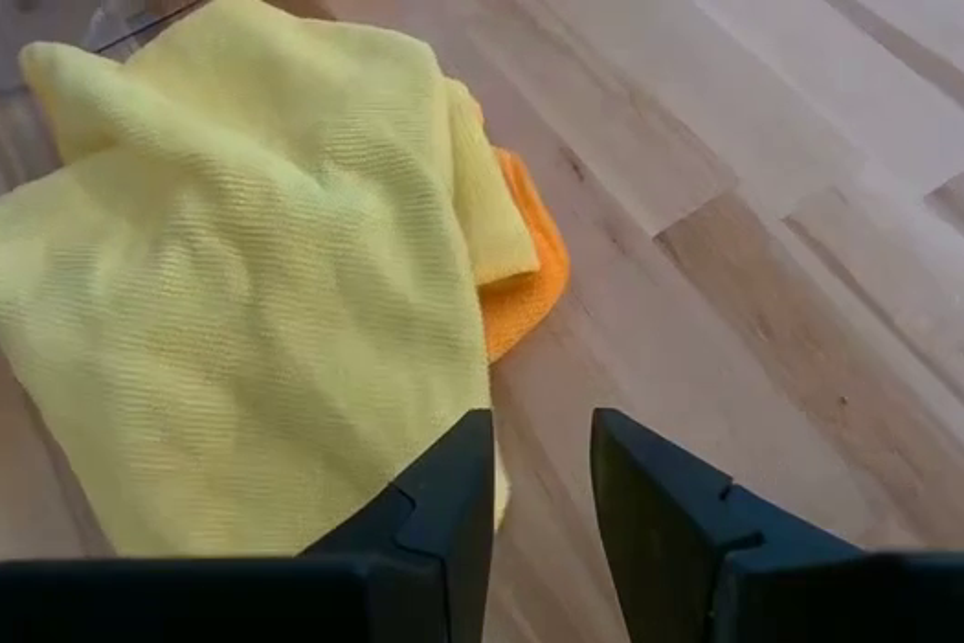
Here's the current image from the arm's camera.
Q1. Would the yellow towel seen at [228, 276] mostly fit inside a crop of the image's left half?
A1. Yes

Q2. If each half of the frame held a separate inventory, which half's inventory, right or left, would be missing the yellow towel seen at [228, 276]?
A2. Right

